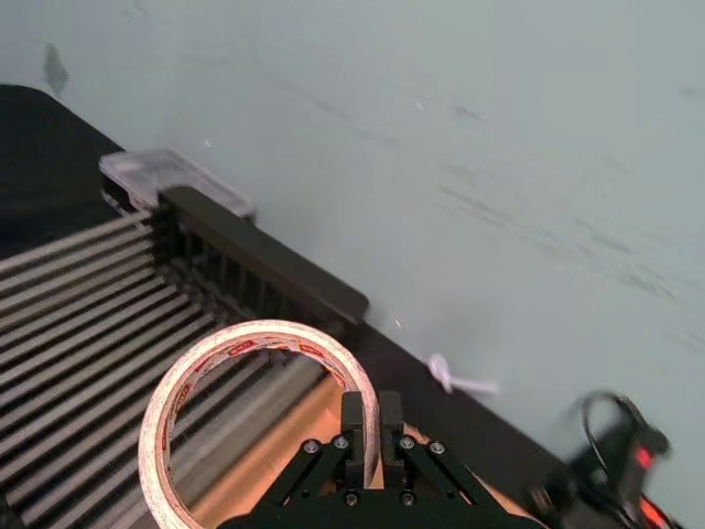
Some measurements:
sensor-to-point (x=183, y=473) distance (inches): 8.2
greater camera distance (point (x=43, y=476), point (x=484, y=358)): point (x=484, y=358)
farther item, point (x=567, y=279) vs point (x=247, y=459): point (x=567, y=279)
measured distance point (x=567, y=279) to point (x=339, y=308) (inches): 6.5
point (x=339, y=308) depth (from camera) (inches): 12.3
